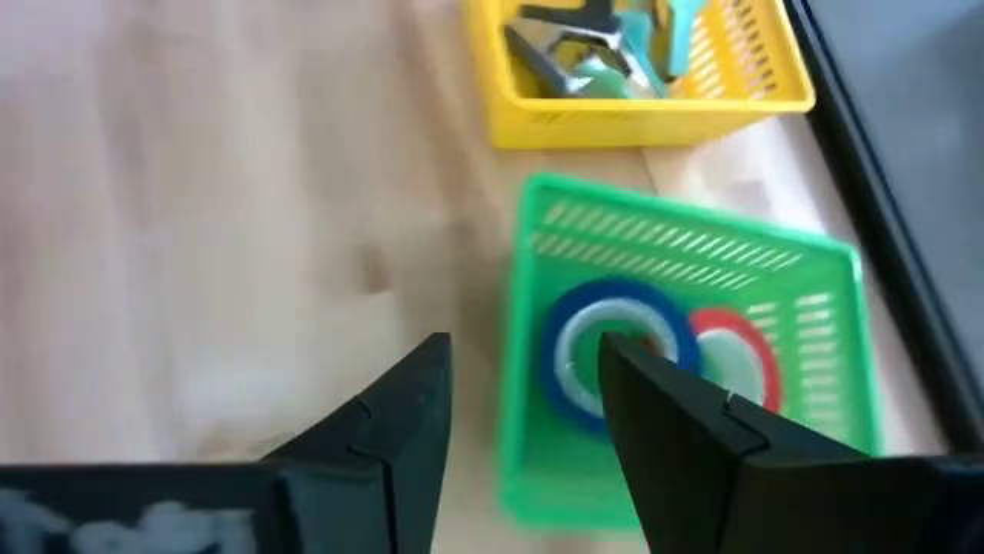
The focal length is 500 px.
The red roll at (738, 357) is located 13cm from the end effector's fingertips.
Measured from the fingertips, the blue roll at (563, 351) is 8cm away.
Along where the gripper points, the separation between its tips and the green bin at (692, 330) is 8cm.
Seen from the wrist camera, the green bin at (692, 330) is offset from the fingertips by 7cm right.
